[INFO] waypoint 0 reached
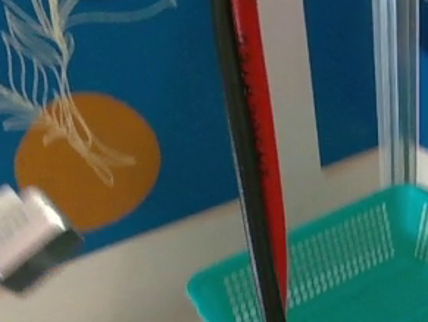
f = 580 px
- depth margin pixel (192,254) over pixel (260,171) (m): 0.686
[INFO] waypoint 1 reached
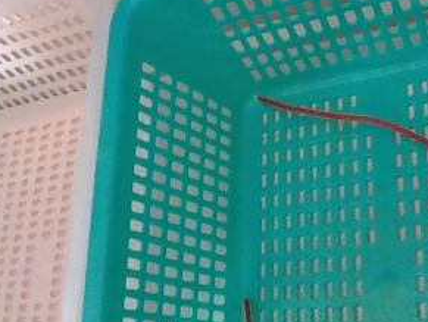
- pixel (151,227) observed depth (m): 0.325
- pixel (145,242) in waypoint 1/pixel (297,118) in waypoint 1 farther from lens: pixel (297,118) in waypoint 1
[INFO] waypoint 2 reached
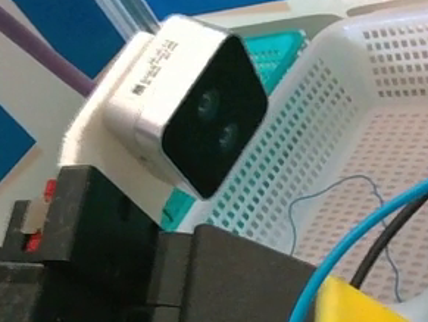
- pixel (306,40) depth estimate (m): 0.678
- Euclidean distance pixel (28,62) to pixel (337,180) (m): 0.444
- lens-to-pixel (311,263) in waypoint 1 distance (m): 0.347
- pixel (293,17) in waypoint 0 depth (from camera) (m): 0.718
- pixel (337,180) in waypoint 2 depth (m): 0.617
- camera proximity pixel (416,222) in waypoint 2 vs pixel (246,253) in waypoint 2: pixel (246,253) in waypoint 2
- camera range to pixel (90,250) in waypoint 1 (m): 0.302
